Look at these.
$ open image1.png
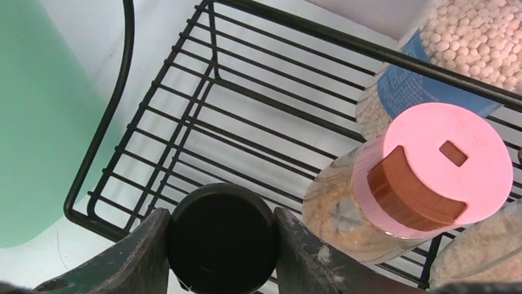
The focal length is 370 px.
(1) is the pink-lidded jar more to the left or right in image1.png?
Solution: right
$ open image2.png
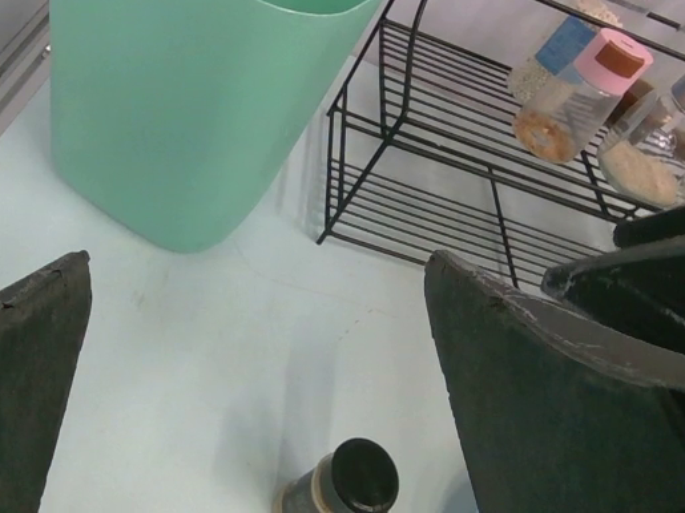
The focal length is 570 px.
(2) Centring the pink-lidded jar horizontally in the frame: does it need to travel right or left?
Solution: left
